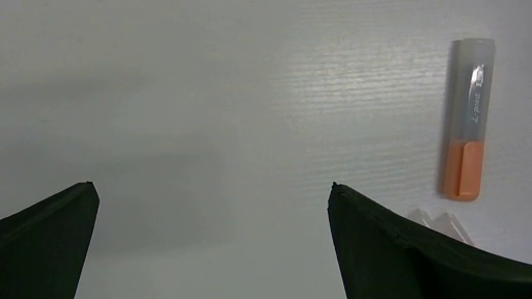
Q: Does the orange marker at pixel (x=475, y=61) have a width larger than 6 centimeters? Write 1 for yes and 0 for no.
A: 0
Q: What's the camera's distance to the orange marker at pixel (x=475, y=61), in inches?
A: 12 inches
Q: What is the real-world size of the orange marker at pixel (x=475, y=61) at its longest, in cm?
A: 12 centimeters
